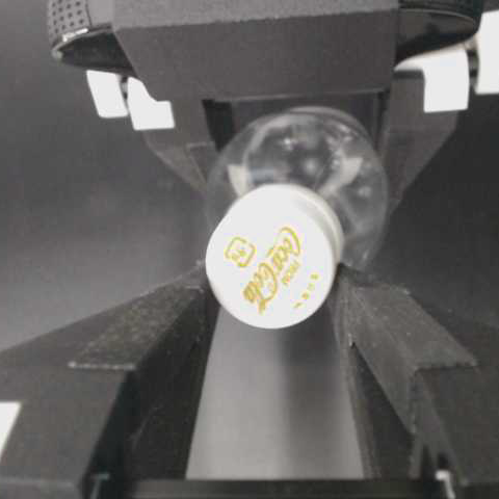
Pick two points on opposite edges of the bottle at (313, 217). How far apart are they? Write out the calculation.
Real size ≈ 6.0 cm
Endpoints: (208, 216), (384, 219)
Size in pixels = √((384 - 208)² + (219 - 216)²) = 176 px
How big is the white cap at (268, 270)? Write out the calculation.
Real size ≈ 3.4 cm
Endpoints: (251, 325), (295, 185)
Size in pixels = √((295 - 251)² + (325 - 185)²) = 147 px
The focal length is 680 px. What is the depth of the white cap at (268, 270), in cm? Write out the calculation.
Distance from the camera = focal length · real size / size in pixels = 680 · 3.4 / 147 = 15.7 cm
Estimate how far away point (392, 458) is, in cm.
11.8
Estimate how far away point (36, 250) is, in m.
0.382
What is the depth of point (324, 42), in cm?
14.5
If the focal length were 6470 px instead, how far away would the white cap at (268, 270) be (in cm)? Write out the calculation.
Distance from the camera = focal length · real size / size in pixels = 6470 · 3.4 / 147 = 149.6 cm
